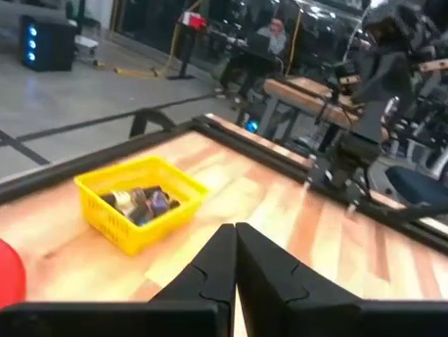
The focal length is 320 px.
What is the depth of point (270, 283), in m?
0.066
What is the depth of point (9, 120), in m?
2.230
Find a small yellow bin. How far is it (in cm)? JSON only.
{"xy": [149, 171], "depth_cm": 48.8}
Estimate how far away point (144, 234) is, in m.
0.367
